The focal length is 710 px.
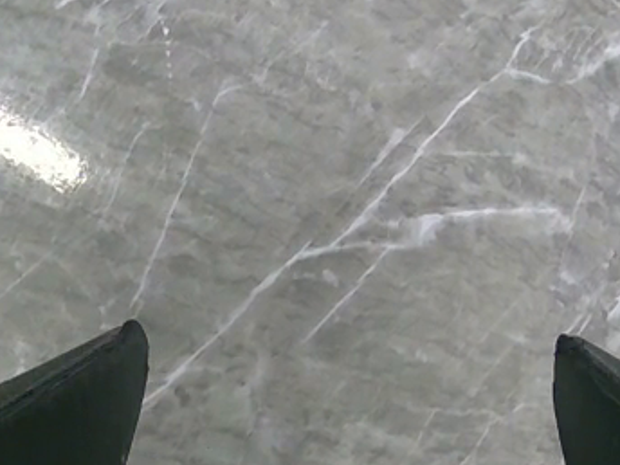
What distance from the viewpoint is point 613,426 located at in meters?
0.105

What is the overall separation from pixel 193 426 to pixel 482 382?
142 mm

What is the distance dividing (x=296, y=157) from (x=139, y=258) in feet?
0.257

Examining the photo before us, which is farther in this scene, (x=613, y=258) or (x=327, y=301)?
(x=613, y=258)

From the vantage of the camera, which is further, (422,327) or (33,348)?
(422,327)

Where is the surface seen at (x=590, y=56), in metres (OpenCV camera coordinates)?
(0.153, -0.096, 0.377)

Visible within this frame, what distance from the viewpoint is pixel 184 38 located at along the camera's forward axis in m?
0.290

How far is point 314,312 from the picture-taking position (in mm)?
306

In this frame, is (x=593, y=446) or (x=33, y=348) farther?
(x=33, y=348)

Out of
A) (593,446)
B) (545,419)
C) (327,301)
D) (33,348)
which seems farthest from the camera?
(545,419)

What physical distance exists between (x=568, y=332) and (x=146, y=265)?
22.0 cm

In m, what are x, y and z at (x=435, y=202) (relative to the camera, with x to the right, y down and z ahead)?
(0.060, -0.014, 0.333)

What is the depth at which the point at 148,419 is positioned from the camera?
0.277 metres

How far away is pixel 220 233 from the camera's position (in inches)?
11.48

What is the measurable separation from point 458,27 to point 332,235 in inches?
4.84

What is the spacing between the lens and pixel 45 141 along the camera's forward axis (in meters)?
0.268

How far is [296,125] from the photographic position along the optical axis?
0.307m

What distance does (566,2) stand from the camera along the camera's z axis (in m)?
0.372

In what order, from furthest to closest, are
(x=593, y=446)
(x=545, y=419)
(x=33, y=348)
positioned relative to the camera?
(x=545, y=419), (x=33, y=348), (x=593, y=446)

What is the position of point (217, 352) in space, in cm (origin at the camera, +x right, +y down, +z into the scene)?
(-3.7, 4.9, 28.8)

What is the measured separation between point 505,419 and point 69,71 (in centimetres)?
25.2

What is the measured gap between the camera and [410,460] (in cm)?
32.1

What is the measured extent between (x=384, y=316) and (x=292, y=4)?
142 millimetres
